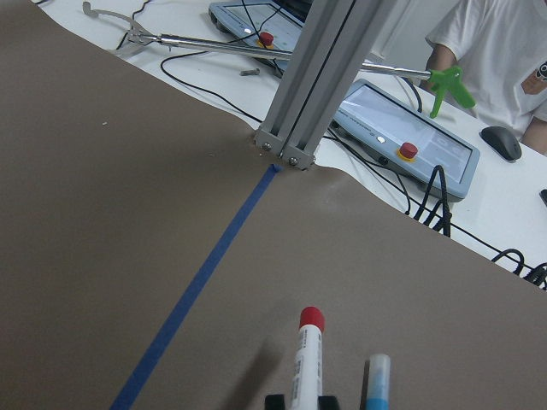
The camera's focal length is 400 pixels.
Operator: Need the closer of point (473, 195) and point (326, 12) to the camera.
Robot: point (326, 12)
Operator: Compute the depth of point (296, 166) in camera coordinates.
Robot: about 0.437 metres
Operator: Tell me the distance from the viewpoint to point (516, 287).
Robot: about 0.442 metres
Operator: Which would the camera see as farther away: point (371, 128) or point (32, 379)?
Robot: point (371, 128)
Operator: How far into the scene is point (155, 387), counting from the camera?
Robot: about 0.245 metres
